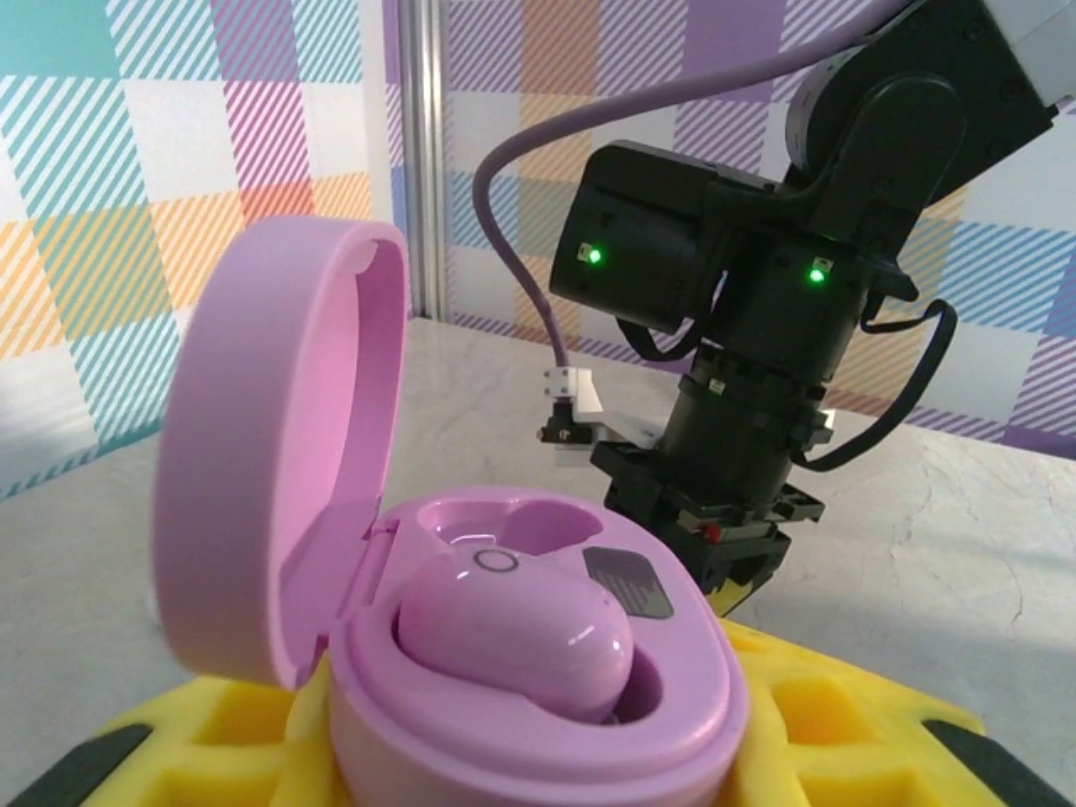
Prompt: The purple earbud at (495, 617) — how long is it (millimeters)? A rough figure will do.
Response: 22 mm

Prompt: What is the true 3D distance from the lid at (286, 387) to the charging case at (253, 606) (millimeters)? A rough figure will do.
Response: 17 mm

